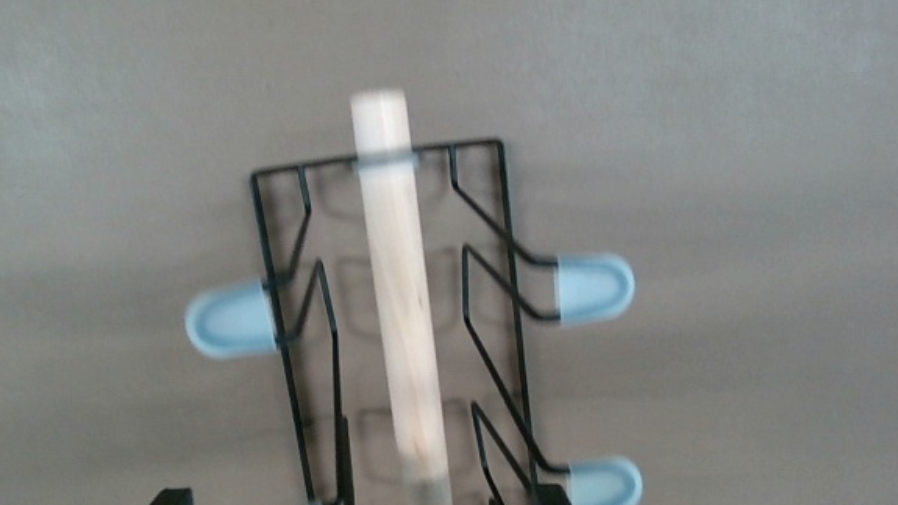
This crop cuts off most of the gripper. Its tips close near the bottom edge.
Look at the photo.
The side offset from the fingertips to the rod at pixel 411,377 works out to 1.3cm to the right.
